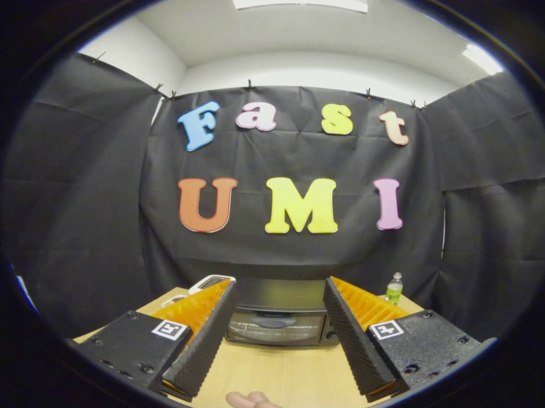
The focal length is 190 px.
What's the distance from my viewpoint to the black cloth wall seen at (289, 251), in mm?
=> approximately 846 mm
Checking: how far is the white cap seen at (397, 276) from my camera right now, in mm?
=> approximately 529 mm
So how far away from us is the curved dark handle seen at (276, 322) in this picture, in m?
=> approximately 0.369 m
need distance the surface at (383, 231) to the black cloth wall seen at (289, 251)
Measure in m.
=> approximately 0.485 m
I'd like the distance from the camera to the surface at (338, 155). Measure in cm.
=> approximately 98.6 cm
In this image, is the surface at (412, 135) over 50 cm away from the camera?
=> yes
